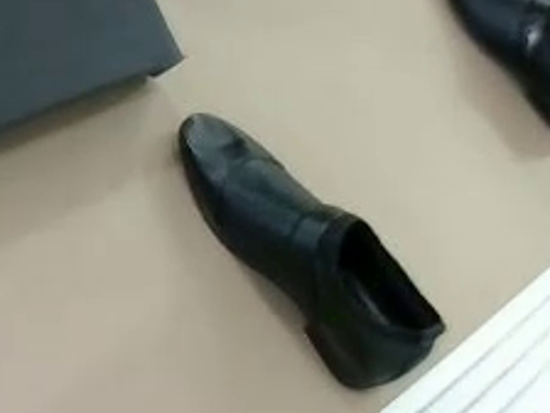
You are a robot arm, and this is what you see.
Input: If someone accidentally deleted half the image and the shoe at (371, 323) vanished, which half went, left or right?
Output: Right
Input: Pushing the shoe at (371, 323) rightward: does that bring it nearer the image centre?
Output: No
